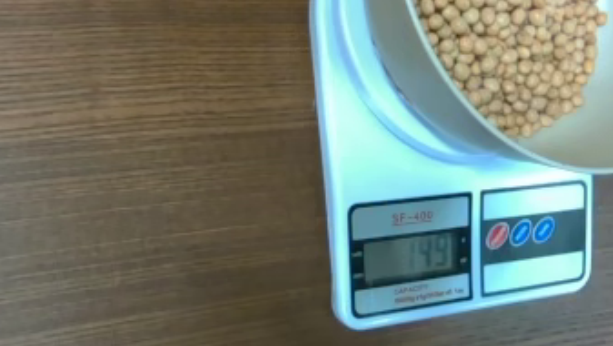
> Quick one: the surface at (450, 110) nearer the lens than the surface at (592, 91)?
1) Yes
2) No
1
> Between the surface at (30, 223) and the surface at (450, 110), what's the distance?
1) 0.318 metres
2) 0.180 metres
2
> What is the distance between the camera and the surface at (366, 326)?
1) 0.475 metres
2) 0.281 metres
2
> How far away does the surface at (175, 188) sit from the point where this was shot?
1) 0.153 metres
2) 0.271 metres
2
